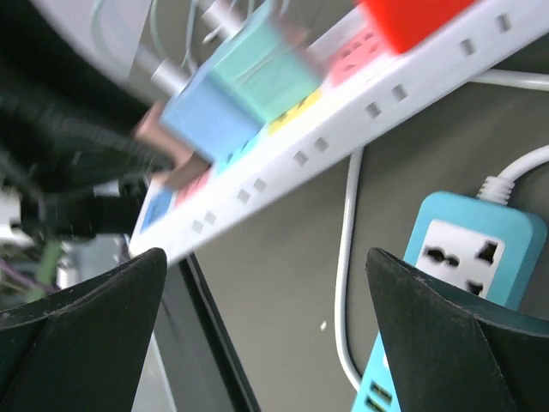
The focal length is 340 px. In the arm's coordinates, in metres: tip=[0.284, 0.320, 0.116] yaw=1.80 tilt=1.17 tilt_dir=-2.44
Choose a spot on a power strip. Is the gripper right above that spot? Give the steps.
Power strip: pixel (481, 246)
Going straight down, the gripper lands at: (383, 249)
Offset right in the picture ≈ 0.065 m
Offset up in the picture ≈ 0.003 m
Picture right, in the arm's axes = (cos(yaw), sin(yaw)) = (cos(1.80), sin(1.80)) = (-0.227, 0.974)
Picture up, in the arm's axes = (-sin(yaw), cos(yaw)) = (-0.974, -0.227)
Move = offset right × picture right + offset up × picture up = 0.065 × (-0.227, 0.974) + 0.003 × (-0.974, -0.227) = (-0.018, 0.063) m
Goal = tip + move = (0.284, 0.320) + (-0.018, 0.063) = (0.266, 0.383) m
Distance to move = √((-0.018)² + 0.063²) = 0.066 m
Lined up (within 0.02 m)? 0.066 ≥ 0.02, so no
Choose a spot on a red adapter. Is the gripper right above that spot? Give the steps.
Red adapter: pixel (405, 21)
Going straight down, the gripper lands at: (383, 249)
Offset right in the picture ≈ 0.060 m
Offset up in the picture ≈ 0.087 m
Picture right, in the arm's axes = (cos(yaw), sin(yaw)) = (cos(1.80), sin(1.80)) = (-0.227, 0.974)
Picture up, in the arm's axes = (-sin(yaw), cos(yaw)) = (-0.974, -0.227)
Move = offset right × picture right + offset up × picture up = 0.060 × (-0.227, 0.974) + 0.087 × (-0.974, -0.227) = (-0.098, 0.039) m
Goal = tip + move = (0.284, 0.320) + (-0.098, 0.039) = (0.186, 0.359) m
Distance to move = √((-0.098)² + 0.039²) = 0.105 m
Lined up (within 0.02 m)? 0.105 ≥ 0.02, so no
